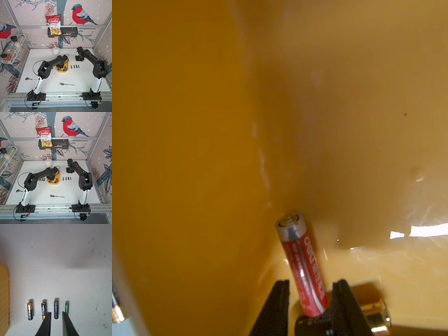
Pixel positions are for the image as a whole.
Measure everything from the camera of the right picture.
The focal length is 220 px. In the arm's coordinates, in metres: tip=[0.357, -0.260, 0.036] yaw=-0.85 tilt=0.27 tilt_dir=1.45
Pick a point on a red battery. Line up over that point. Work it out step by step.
Red battery: pixel (301, 260)
Spot straight below the gripper: (316, 268)
Offset right in the picture ≈ -0.007 m
Offset up in the picture ≈ 0.005 m
Picture right, in the arm's axes = (cos(yaw), sin(yaw)) = (cos(-0.85), sin(-0.85)) = (0.660, -0.751)
Picture up, in the arm's axes = (-sin(yaw), cos(yaw)) = (0.751, 0.660)
Move = offset right * picture right + offset up * picture up = -0.007 * (0.660, -0.751) + 0.005 * (0.751, 0.660) = (-0.001, 0.009) m
New position = tip + move = (0.357, -0.260) + (-0.001, 0.009) = (0.356, -0.251) m
Distance to move = sqrt((-0.001)^2 + 0.009^2) = 0.009 m
Lined up before moving (within 0.02 m)? 0.009 < 0.02, so yes
